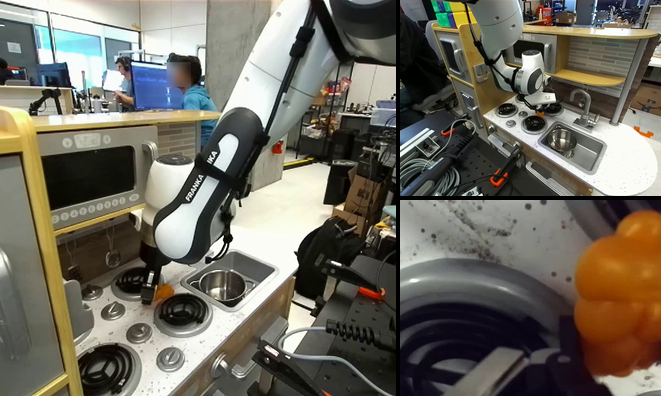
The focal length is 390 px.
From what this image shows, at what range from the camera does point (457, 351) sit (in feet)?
0.632

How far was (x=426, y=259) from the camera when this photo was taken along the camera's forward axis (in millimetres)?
188

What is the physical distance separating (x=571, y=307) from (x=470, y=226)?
0.059 m

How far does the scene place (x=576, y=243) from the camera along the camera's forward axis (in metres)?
0.168

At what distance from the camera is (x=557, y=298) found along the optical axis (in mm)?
181

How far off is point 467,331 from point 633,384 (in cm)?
8.8

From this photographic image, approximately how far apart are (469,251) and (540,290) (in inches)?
1.47

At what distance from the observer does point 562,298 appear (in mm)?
183

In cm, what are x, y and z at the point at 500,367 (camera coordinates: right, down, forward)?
(-0.9, 2.1, 11.7)

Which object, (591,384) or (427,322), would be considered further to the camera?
(427,322)

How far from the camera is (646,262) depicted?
0.124 m

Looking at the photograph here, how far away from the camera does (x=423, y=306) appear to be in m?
0.189

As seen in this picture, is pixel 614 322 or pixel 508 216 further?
pixel 508 216

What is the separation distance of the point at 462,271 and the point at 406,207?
3.7 centimetres

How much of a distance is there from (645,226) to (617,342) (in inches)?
1.67

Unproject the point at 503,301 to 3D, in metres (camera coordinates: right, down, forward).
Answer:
(-0.012, 0.002, 0.177)

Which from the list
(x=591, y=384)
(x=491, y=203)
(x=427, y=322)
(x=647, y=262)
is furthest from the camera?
(x=427, y=322)

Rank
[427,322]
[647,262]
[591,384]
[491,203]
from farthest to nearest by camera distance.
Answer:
[427,322] → [491,203] → [647,262] → [591,384]

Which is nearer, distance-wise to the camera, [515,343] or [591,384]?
[591,384]

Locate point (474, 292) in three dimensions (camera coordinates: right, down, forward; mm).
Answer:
(-25, -3, 180)

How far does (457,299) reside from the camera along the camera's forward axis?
7.20 inches

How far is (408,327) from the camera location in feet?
0.635

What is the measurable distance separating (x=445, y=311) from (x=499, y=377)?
0.078 metres
